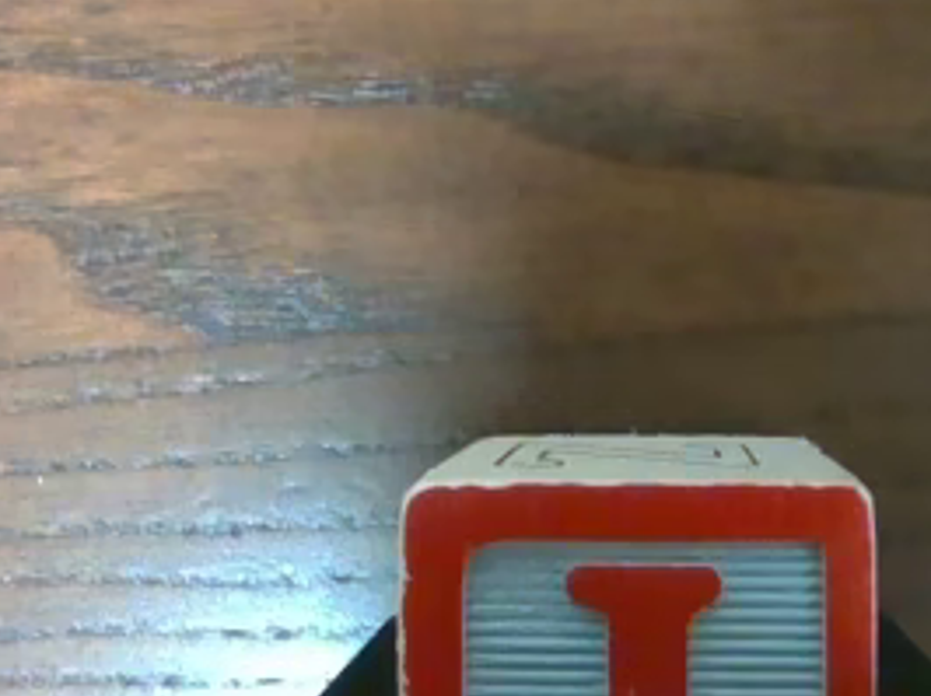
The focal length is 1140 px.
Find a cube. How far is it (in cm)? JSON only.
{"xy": [642, 603], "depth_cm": 7.1}
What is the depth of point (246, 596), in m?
0.104
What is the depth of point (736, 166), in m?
0.101
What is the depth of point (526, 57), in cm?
10.2
